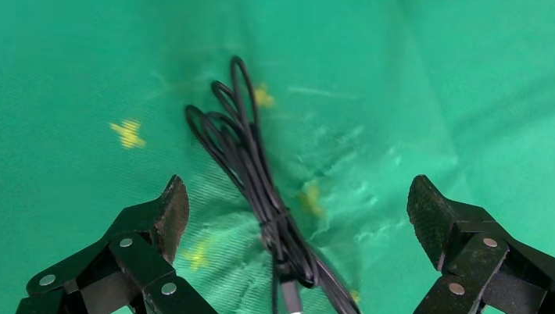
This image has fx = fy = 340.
how much further is the surface at 384,169 than the surface at 154,215 from the cam
Roughly is fine.
4 inches
Estimate how far from the lens the surface at 316,208 is.
Options: 28 inches | 8 inches | 15 inches | 4 inches
8 inches
Estimate how far from the lens the surface at 324,126 is.
Options: 14 inches | 8 inches
8 inches
Measure the surface at 316,208 to the surface at 174,171, straight line.
Options: 3 inches | 5 inches
3 inches
Given the surface at 174,171 and the surface at 385,295, return the one closer to the camera.
Options: the surface at 385,295 | the surface at 174,171
the surface at 174,171
